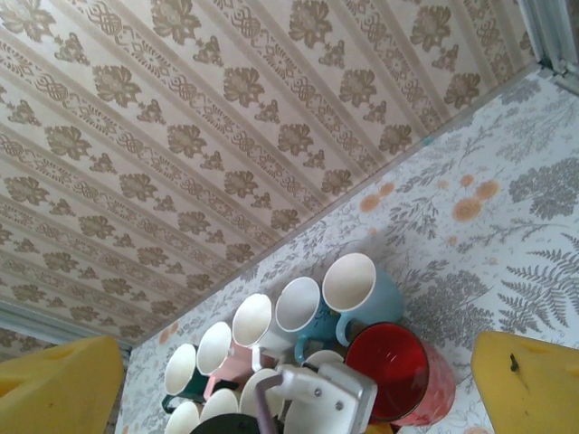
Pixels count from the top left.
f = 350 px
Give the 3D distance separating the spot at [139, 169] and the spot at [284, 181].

27.4 centimetres

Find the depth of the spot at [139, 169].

65.1 centimetres

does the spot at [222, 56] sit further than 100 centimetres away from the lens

no

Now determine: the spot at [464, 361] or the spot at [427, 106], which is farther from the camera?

the spot at [427, 106]

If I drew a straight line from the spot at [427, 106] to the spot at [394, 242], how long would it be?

26.4 centimetres

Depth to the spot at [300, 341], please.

48.5 centimetres

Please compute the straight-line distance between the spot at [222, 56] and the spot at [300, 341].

43.9 centimetres

